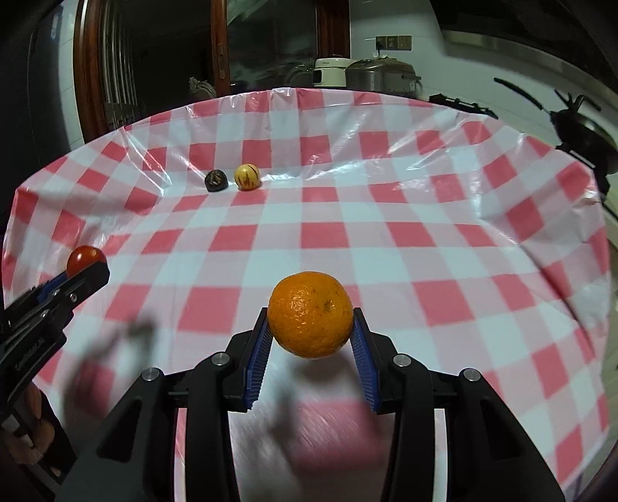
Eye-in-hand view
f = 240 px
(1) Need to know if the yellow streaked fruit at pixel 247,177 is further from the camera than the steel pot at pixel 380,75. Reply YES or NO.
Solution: NO
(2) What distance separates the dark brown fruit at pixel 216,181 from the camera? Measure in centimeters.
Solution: 38.4 cm
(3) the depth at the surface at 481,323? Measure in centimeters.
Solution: 17.9 cm
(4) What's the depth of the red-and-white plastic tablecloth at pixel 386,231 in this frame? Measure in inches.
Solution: 11.4 in
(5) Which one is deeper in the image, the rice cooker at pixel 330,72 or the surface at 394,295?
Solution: the rice cooker at pixel 330,72
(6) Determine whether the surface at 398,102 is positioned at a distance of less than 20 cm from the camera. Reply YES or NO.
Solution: NO
